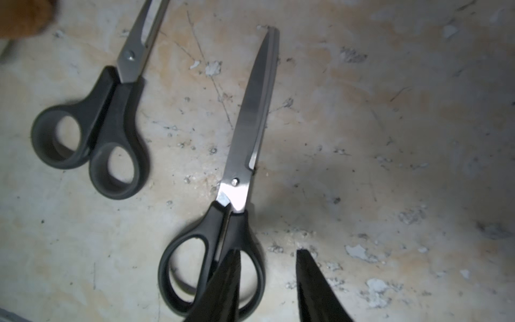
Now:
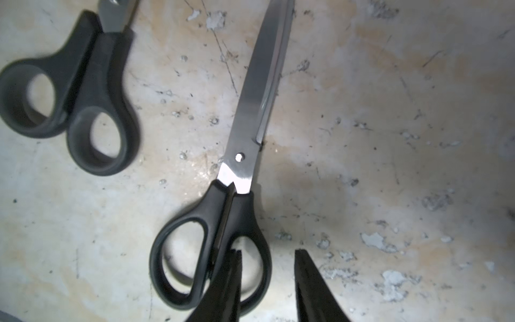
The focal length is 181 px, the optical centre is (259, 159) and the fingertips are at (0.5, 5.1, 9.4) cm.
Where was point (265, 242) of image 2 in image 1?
[259, 254]
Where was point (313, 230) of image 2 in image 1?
[302, 243]
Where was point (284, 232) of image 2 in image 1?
[276, 245]
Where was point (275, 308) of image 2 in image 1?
[270, 314]
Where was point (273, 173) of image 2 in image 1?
[265, 194]
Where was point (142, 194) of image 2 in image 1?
[152, 214]
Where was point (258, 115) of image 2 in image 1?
[250, 144]
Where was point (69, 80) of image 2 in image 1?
[92, 122]
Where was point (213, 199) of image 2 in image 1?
[212, 218]
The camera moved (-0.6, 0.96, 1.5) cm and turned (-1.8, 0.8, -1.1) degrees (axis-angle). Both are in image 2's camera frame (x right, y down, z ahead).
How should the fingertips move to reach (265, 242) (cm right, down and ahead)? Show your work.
Match in image 1: (259, 254)
Lens distortion: small
Corrected for the turn = (259, 254) rotated by (1.8, -0.8, 1.1) degrees = (255, 247)
Parallax in x = 255 − 265 = -10 px
Pixels from centre = 255 − 259 = -4 px
Depth = (focal length × move right − pixels from centre × move ahead) ÷ parallax = (181 × (-0.6) − (-4) × 1.5) ÷ (-10) = (-108.6 − (-6)) ÷ (-10) = -102.6 ÷ (-10) = 10.3 cm
Right of the camera ≈ 0.3 cm
Down from the camera ≈ 4.4 cm
From the fingertips = (right, down, depth) − fingertips = (0.3, 4.4, 10.3) − (0.5, 5.1, 9.4) = (-0.2, -0.7, 0.9) cm
Between the fingers? maybe
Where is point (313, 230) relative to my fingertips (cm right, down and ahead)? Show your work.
Match in image 1: (302, 243)
Lens distortion: small
Corrected for the turn = (302, 243) rotated by (1.8, -0.8, 1.1) degrees = (297, 237)
Parallax in x = 297 − 313 = -16 px
Pixels from centre = 297 − 259 = 38 px
Depth = (focal length × move right − pixels from centre × move ahead) ÷ parallax = (181 × (-0.6) − 38 × 1.5) ÷ (-16) = (-108.6 − 57) ÷ (-16) = -165.6 ÷ (-16) = 10.3 cm
Right of the camera ≈ 3.1 cm
Down from the camera ≈ 3.9 cm
From the fingertips = (right, down, depth) − fingertips = (3.1, 3.9, 10.3) − (0.5, 5.1, 9.4) = (2.6, -1.2, 0.9) cm
Between the fingers? maybe
